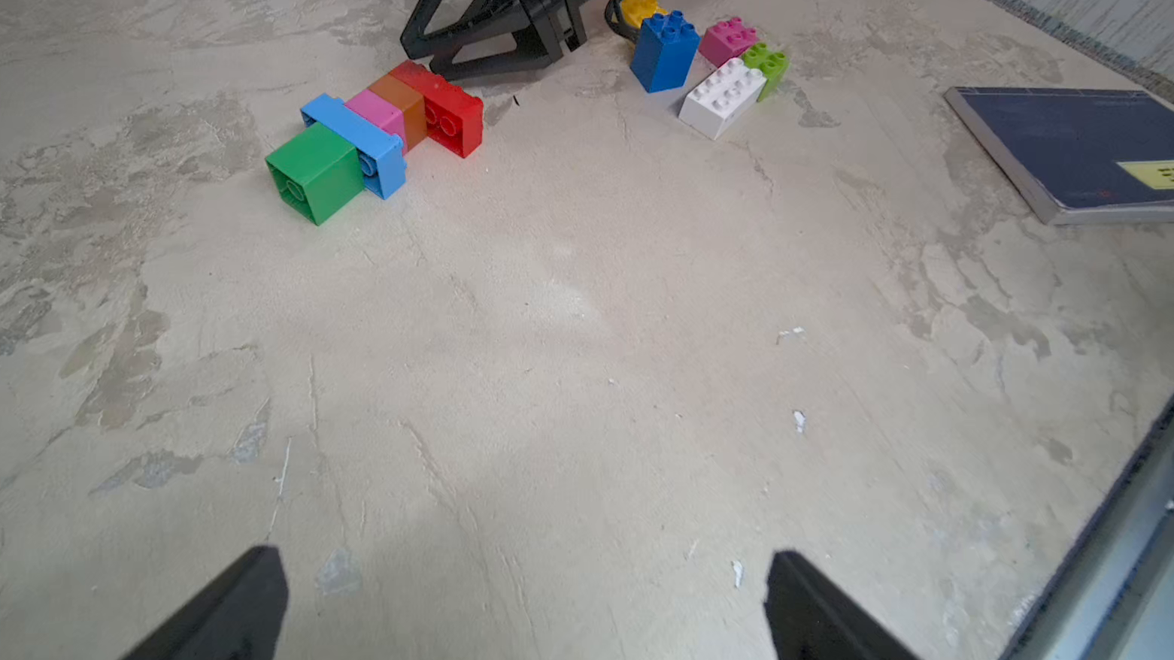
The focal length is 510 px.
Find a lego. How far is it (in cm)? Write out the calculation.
Position in the image: (667, 43)
Opposite edges: (637, 42), (692, 61)
Size in the image = sqrt((692 - 637)^2 + (61 - 42)^2) = 58 px
True size ≈ 4.2 cm
Distance = focal length * true size / size in the image = 510 * 4.2 / 58 = 36.9 cm
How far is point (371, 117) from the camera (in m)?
0.30
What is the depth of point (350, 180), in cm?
29.4
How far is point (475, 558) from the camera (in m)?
0.21
